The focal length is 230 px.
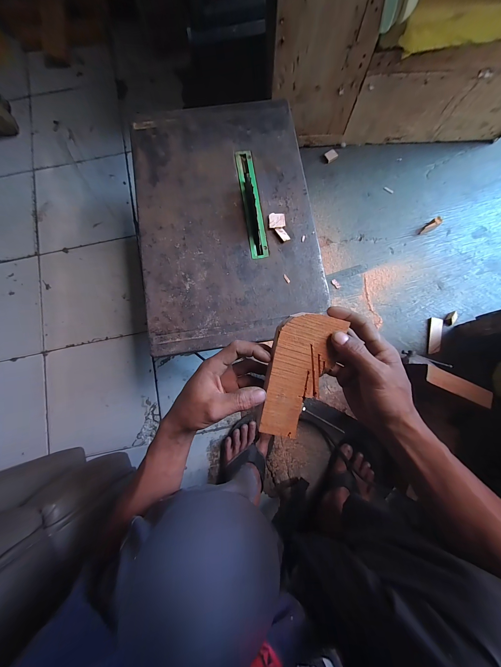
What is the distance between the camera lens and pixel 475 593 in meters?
0.202

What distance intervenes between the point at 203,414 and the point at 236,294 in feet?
0.746

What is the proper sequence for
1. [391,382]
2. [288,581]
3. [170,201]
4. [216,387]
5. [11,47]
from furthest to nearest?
1. [11,47]
2. [170,201]
3. [288,581]
4. [216,387]
5. [391,382]

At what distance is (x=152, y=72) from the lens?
0.782 metres

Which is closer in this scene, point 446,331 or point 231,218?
point 231,218

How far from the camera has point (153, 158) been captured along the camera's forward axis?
461 millimetres

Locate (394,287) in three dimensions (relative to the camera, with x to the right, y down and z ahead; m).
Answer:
(0.405, -0.131, 0.659)

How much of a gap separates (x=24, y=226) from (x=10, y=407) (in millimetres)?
528

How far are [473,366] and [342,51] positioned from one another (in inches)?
32.58

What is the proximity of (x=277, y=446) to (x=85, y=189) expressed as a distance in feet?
3.105

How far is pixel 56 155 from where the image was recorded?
73.9cm

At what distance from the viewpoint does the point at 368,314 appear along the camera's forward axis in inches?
25.58

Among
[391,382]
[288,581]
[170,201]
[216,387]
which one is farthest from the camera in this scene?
[170,201]

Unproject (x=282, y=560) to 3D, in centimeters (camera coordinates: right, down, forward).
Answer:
(5.2, 37.1, 38.2)

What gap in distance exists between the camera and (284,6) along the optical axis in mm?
467

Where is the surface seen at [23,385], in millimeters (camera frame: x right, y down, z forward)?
(-606, 139, 626)

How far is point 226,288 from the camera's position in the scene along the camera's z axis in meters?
0.424

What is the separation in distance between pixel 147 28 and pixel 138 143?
65.0 cm

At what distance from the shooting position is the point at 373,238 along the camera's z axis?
68.5 centimetres

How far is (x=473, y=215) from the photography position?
685mm

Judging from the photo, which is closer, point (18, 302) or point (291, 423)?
point (291, 423)

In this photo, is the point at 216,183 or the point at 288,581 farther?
the point at 216,183

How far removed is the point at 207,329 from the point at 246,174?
12.48 inches
